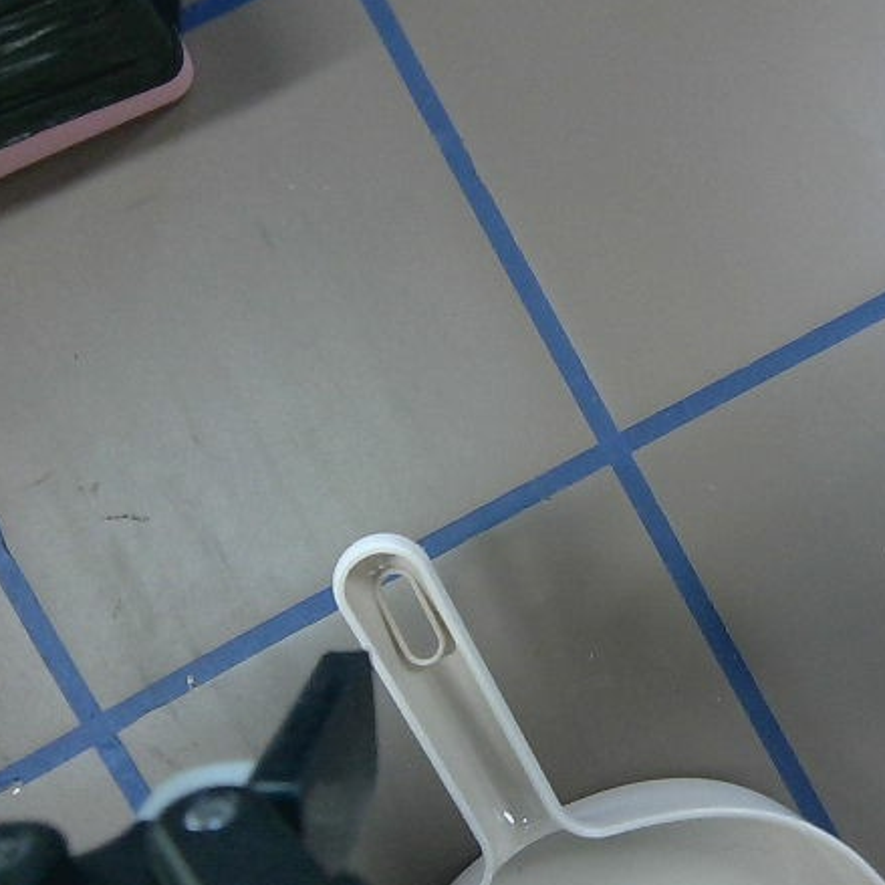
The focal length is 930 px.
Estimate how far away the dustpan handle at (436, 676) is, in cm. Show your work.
Actual size ≈ 13.8 cm
Edges: (359, 540), (531, 841)
Apparent size = √((531 - 359)² + (841 - 540)²) = 347 px
Distance = focal length · actual size / apparent size = 930 · 13.8 / 347 = 37.0 cm
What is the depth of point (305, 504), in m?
0.37
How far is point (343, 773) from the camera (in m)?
0.12
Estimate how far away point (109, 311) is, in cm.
37.5
